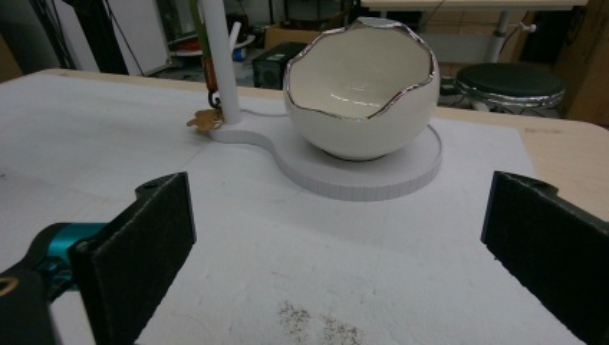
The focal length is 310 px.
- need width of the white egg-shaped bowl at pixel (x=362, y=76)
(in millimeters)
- Somewhere near 126 mm.
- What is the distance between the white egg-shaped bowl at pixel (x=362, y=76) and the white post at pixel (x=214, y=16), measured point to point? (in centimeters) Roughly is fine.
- My estimate is 15 cm.
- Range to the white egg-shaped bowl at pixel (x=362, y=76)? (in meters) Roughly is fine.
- Its depth is about 0.31 m.
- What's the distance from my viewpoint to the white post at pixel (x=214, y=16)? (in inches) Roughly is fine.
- That's 11 in.
